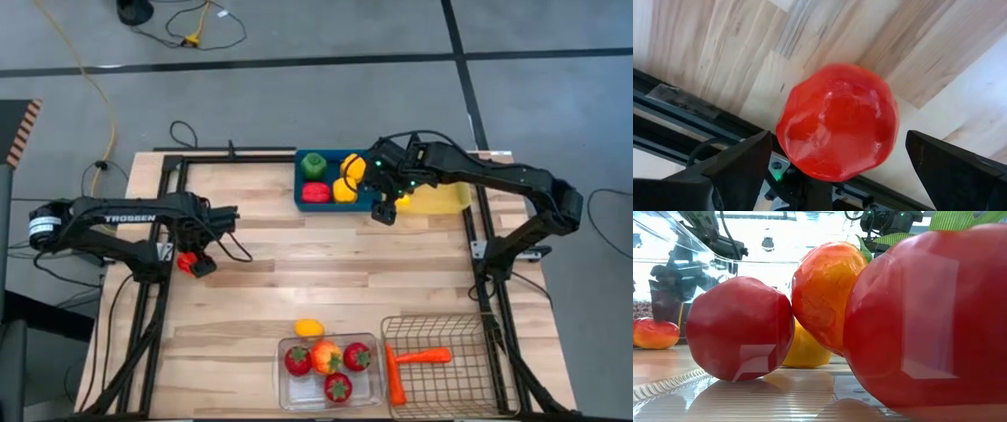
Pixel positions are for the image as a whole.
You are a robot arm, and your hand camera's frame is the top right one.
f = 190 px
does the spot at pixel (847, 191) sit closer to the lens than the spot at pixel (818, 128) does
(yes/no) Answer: no
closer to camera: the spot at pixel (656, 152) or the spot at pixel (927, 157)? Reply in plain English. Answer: The spot at pixel (927, 157) is closer.
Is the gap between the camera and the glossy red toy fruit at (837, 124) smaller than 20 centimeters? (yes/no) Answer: yes
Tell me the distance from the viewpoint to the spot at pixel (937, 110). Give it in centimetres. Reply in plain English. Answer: Estimated at 16.5 centimeters.
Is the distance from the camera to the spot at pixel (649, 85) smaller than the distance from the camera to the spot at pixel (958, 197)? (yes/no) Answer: no
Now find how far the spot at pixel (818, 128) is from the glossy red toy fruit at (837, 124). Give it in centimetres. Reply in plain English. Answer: Best guess: 1.1 centimeters.
